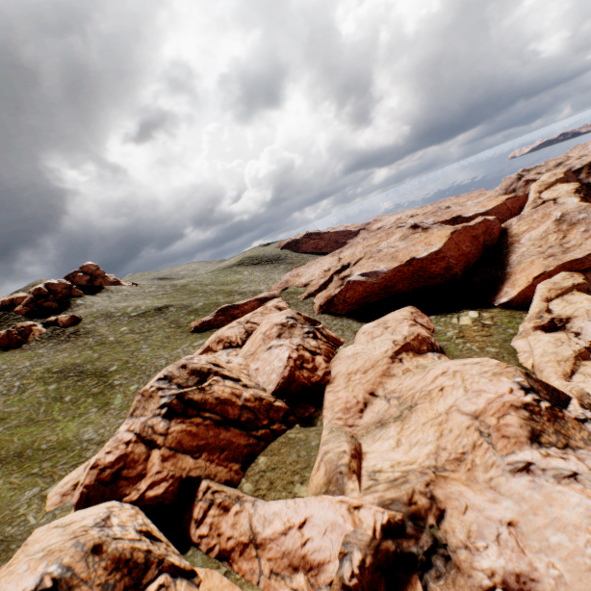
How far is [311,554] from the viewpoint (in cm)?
1728

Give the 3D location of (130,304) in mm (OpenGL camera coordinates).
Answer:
(-35130, -1985, -64918)

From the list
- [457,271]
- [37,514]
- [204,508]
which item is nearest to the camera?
[204,508]

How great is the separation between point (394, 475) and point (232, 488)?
11.8 meters

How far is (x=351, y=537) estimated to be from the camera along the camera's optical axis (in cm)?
1705

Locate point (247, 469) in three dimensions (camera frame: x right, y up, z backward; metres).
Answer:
(-3.87, -14.00, -24.91)

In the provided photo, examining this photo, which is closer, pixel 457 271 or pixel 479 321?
pixel 479 321

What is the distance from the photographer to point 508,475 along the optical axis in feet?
57.4

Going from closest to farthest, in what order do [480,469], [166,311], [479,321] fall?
1. [480,469]
2. [479,321]
3. [166,311]

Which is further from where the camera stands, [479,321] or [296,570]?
[479,321]

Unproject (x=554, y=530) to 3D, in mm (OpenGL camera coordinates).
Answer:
(12293, -11182, -14932)

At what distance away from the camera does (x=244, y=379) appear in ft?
108

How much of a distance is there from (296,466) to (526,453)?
15.3 m

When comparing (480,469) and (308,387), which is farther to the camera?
(308,387)

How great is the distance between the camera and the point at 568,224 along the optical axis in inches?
1910

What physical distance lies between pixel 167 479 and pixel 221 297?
46359 millimetres

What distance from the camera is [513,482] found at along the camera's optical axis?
56.2 feet

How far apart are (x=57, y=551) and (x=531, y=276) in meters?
53.9

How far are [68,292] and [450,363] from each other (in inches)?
2859

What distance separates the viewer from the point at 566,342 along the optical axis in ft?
102

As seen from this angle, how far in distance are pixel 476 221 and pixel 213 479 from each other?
59.8 metres

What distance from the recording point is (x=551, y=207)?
5600cm

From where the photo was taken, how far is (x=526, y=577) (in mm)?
14700
